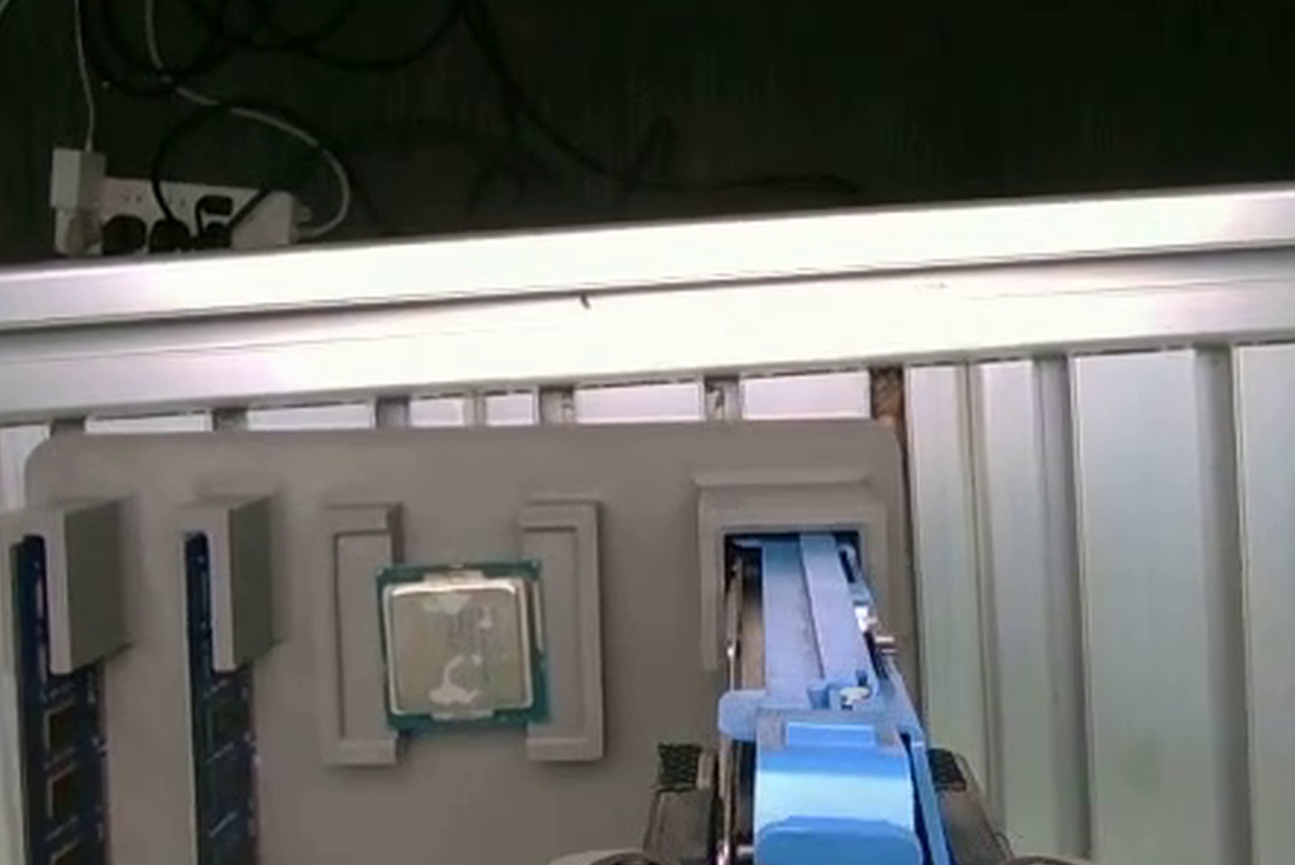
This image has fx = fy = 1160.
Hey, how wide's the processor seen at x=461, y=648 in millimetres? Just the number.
35
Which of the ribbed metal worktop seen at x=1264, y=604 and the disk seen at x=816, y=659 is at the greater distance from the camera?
ribbed metal worktop
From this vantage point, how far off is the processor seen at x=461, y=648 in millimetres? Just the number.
260
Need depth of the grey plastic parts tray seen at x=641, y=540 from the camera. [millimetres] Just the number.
268
